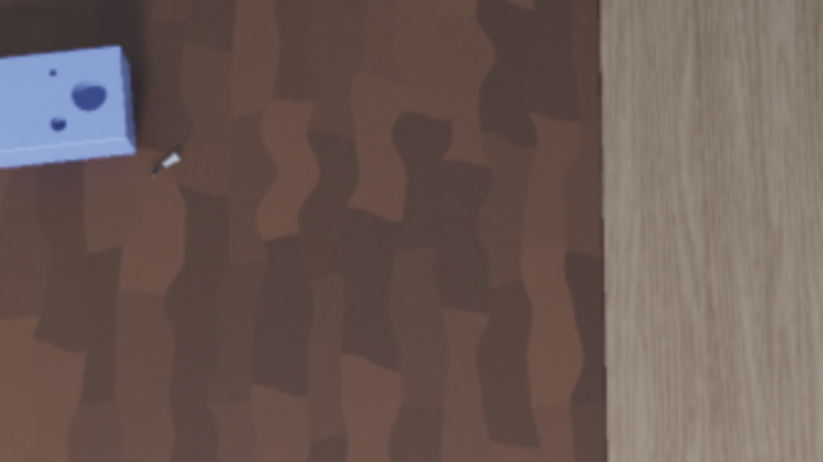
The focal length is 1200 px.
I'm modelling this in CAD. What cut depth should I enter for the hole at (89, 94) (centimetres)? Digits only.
1.3
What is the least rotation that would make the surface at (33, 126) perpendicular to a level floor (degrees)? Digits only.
90
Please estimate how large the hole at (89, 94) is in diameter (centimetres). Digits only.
1.8
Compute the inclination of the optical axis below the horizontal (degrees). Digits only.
78
